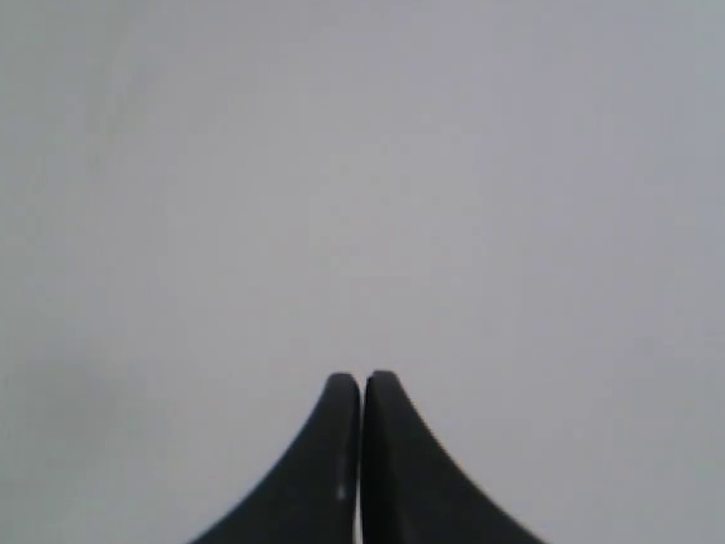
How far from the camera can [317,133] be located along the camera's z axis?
1.283 ft

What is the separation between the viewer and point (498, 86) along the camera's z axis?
0.393 meters

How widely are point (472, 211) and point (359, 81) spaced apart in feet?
0.358

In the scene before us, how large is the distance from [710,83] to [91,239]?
0.397 metres

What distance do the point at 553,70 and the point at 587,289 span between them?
140 millimetres

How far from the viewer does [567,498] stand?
1.212 ft

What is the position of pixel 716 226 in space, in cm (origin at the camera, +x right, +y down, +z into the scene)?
(21.6, -2.8, 38.2)

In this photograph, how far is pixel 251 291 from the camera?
1.254 ft

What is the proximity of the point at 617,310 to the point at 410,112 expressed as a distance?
0.577ft

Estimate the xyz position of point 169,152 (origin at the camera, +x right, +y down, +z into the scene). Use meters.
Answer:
(-0.121, -0.075, 0.392)

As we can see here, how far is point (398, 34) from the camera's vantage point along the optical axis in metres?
0.397

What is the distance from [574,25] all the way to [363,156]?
0.160 meters

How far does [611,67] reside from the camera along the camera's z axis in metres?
0.393

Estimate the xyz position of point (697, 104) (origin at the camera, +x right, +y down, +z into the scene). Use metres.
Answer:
(0.210, -0.105, 0.389)

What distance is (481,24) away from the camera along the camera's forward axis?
1.304 feet

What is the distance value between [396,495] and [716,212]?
0.378 metres

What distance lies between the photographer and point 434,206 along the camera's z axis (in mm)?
385

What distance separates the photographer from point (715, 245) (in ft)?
1.251
